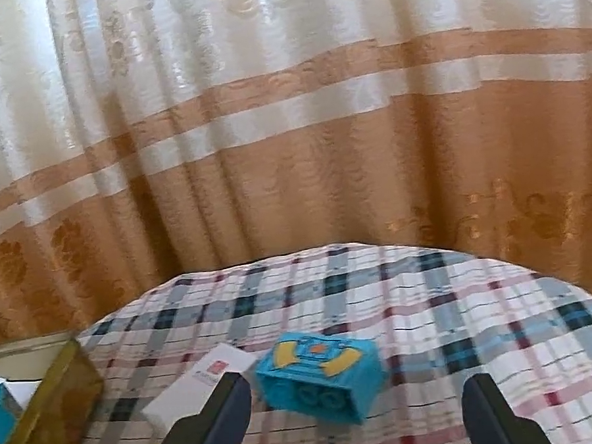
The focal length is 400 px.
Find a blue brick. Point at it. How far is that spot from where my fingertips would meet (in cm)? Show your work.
Where the fingertips would meet: at (358, 385), depth: about 12.9 cm
Blue brick: at (321, 377), depth: about 21.2 cm
Forward = object depth - fingertip depth = 21.2 - 12.9 = 8.3 cm
Right of the fingertips: about -1.9 cm
Down from the fingertips: about 2.0 cm
Straight-line distance = sqrt(forward^2 + right^2 + down^2) = sqrt(8.3^2 + (-1.9)^2 + 2.0^2) = 8.7 cm
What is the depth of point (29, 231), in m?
0.407
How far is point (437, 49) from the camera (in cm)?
35.3
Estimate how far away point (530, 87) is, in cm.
42.0
